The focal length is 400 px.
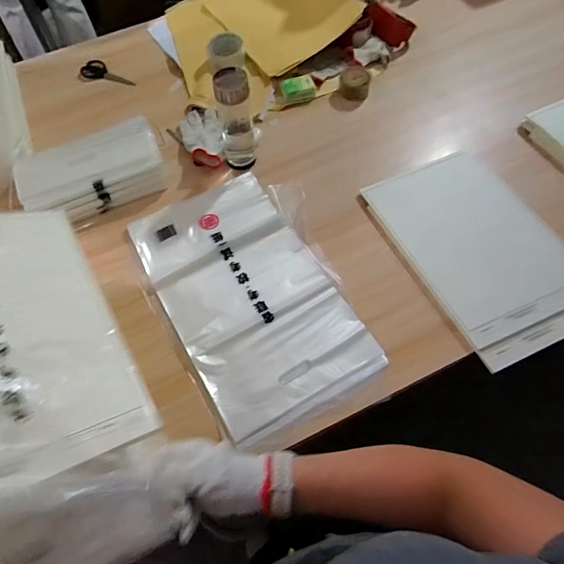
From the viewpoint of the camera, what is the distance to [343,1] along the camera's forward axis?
976mm

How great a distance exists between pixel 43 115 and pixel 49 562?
0.96 meters

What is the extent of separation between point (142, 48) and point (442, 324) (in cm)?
102.3

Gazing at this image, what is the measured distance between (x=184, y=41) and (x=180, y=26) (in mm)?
73

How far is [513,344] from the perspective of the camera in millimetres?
647

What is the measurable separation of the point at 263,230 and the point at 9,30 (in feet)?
6.44

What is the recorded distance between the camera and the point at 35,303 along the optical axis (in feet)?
1.58

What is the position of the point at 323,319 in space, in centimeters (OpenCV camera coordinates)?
(7.0, 6.4, 68.5)

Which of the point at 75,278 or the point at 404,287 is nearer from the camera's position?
the point at 75,278

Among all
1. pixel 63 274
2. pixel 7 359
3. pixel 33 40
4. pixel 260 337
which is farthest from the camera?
pixel 33 40

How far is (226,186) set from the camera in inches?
33.23

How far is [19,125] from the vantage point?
886mm

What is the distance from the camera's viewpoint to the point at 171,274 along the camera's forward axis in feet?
2.46

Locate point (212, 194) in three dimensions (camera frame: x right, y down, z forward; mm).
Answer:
(-145, -180, 834)

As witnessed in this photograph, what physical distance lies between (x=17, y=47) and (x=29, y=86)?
4.225 ft

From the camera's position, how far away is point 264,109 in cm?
94.6

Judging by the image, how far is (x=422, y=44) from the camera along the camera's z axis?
110.0 centimetres

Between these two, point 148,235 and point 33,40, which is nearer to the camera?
point 148,235

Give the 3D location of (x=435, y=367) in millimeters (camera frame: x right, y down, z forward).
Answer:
(253, 144, 677)

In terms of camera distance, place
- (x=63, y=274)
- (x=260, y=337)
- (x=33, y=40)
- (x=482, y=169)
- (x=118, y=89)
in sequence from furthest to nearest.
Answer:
(x=33, y=40)
(x=118, y=89)
(x=482, y=169)
(x=260, y=337)
(x=63, y=274)

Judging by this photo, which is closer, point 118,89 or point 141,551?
point 141,551

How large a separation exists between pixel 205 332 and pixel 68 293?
0.23 m

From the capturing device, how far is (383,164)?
39.90 inches
